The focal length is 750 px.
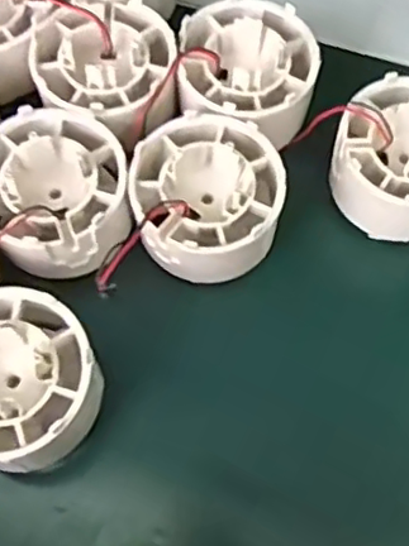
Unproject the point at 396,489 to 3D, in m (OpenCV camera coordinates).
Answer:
(0.072, 0.082, 0.281)

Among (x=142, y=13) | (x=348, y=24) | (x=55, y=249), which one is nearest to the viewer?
(x=55, y=249)

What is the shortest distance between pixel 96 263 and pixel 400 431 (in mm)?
130

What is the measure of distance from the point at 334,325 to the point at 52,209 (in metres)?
0.11

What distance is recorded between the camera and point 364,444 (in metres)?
0.28

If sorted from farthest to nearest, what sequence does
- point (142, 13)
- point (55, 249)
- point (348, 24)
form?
point (348, 24) → point (142, 13) → point (55, 249)

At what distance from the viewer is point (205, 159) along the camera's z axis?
10.32 inches

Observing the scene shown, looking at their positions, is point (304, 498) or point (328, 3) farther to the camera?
point (328, 3)

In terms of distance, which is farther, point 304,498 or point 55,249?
point 304,498

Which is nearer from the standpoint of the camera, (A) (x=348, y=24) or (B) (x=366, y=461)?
(B) (x=366, y=461)

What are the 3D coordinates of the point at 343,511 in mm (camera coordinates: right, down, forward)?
(52, 89, 279)

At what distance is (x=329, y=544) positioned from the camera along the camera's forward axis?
27.7 centimetres

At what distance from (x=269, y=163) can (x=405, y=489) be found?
133 millimetres

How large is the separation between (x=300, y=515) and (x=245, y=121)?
144 millimetres

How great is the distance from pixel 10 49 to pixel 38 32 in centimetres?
1.2

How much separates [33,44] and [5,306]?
99 millimetres

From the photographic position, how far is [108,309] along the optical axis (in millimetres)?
270

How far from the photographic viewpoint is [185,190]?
26.1 cm

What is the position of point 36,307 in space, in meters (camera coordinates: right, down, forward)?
(-0.054, 0.011, 0.244)

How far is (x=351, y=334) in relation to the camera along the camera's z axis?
11.17 inches

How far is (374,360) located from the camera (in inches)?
11.20

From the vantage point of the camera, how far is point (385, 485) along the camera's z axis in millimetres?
281

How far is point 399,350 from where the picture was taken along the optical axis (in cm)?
28.5
